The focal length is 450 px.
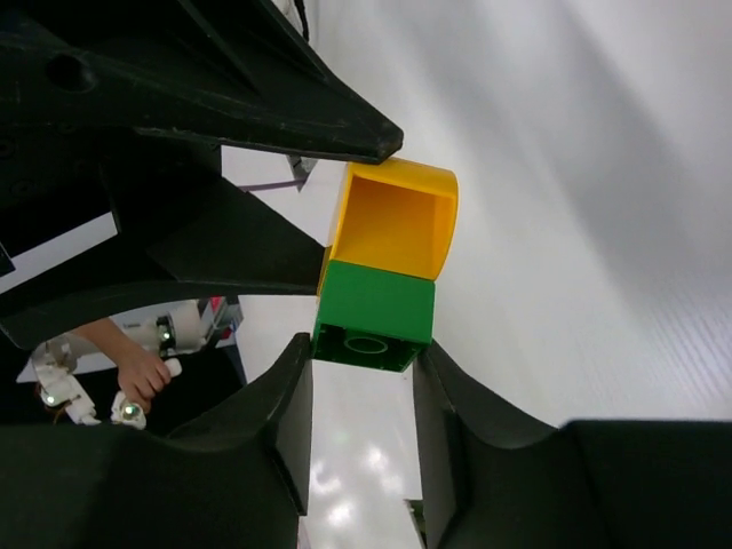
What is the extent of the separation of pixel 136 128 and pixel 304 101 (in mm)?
44

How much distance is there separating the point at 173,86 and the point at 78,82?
0.020m

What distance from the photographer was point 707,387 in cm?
24.3

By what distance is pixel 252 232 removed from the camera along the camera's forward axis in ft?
0.600

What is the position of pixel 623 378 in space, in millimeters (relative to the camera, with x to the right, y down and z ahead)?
(157, 62, 281)

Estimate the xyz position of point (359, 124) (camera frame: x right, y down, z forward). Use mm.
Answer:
(-4, -43, 123)

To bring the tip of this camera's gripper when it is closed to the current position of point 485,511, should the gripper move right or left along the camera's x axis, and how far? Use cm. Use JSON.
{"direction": "right", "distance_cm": 1.8}

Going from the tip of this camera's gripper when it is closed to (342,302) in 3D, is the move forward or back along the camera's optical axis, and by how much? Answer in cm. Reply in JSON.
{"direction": "back", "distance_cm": 2.9}

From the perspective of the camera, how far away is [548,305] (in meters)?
0.320

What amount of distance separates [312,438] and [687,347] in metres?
0.572

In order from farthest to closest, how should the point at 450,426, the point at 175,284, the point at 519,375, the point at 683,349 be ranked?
the point at 519,375 > the point at 683,349 > the point at 175,284 > the point at 450,426

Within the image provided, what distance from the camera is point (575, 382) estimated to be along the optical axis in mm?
311

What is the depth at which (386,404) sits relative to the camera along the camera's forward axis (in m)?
0.510

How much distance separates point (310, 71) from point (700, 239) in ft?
0.727

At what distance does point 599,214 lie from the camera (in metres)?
0.280

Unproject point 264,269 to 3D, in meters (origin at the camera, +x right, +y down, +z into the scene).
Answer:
(-0.042, -0.004, 0.172)

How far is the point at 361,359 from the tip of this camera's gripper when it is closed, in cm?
0.9

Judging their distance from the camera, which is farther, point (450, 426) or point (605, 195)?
point (605, 195)

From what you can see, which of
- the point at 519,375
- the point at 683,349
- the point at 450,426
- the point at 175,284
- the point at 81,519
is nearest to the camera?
the point at 81,519

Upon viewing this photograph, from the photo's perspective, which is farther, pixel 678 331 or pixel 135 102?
pixel 678 331

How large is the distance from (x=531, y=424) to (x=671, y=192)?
0.228 metres

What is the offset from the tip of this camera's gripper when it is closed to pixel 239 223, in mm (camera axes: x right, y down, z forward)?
(-52, -45, 35)

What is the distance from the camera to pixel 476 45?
339 millimetres

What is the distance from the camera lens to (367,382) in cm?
53.5

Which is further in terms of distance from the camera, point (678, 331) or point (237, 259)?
point (678, 331)

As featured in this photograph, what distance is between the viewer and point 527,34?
303 millimetres

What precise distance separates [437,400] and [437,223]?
53mm
